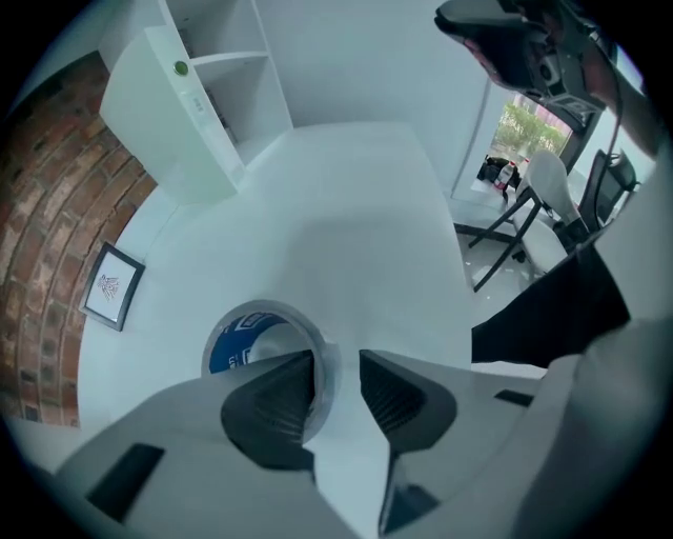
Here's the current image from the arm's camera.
what's the real distance the white counter at x=347, y=233 to point x=282, y=228
a. 2 centimetres b. 9 centimetres c. 4 centimetres
b

Does the white counter at x=347, y=233 lie beyond 8 centimetres of the camera?
a. Yes b. No
a

Taking point x=340, y=228 as the closer one, how much farther is point x=321, y=182?
a. 3 centimetres b. 5 centimetres
b

Point x=331, y=246 to point x=321, y=182, how far?
a. 9 centimetres b. 14 centimetres
b

Report the depth value at point x=375, y=152.
a. 61 centimetres b. 29 centimetres c. 14 centimetres
b

what is distance of point x=442, y=338 to the camera
a. 6 centimetres b. 12 centimetres
b

